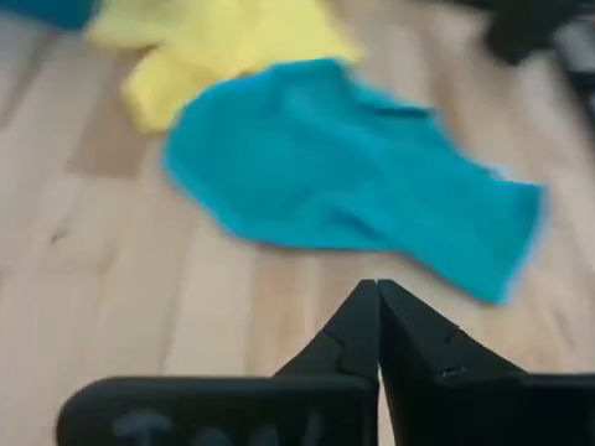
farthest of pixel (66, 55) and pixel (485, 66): pixel (485, 66)
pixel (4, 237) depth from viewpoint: 0.26 m
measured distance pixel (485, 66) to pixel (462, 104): 0.11 m
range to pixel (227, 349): 0.25 m
